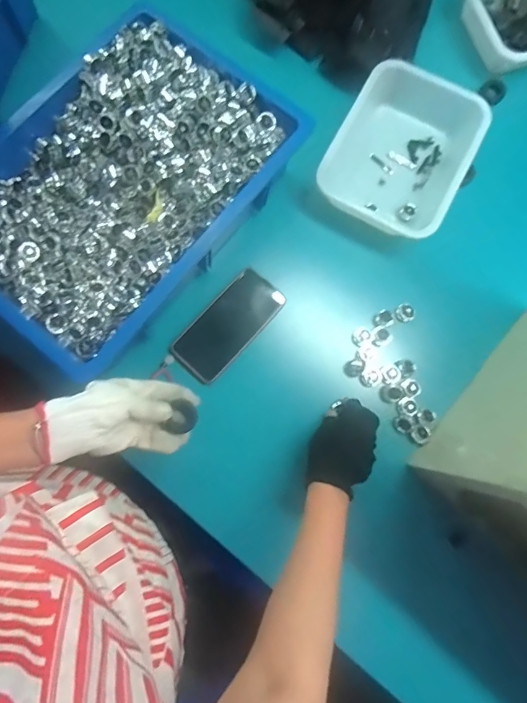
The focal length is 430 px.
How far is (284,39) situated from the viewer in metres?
0.689

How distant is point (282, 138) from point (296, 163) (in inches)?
4.23

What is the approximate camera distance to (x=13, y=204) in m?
0.575

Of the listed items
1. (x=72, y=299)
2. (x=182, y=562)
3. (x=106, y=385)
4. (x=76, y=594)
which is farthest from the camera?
(x=182, y=562)

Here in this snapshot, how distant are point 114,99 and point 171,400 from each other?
0.414 m

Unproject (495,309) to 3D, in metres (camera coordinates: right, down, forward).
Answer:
(0.392, -0.075, 0.766)

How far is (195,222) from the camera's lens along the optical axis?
566 mm

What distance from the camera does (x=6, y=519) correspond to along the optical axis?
0.279 m

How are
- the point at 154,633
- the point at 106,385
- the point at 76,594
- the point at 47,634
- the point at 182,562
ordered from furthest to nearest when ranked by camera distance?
the point at 182,562
the point at 106,385
the point at 154,633
the point at 76,594
the point at 47,634

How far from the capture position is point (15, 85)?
67.1cm

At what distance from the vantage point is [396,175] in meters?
0.692

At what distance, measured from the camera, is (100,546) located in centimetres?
38.8

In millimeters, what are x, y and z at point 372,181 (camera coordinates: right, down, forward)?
(171, -272, 683)

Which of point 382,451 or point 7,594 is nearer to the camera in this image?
point 7,594

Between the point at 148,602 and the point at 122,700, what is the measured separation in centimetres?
12.7

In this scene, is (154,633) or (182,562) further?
(182,562)

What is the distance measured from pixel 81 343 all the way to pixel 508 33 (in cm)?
86.7

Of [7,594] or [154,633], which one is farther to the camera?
[154,633]

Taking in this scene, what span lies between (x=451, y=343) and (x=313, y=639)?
546 millimetres

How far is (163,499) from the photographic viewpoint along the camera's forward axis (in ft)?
2.014

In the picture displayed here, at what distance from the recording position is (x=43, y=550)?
0.925ft

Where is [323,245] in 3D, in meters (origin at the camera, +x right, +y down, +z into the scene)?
(0.104, -0.190, 0.763)

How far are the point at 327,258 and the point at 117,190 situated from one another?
1.239 feet
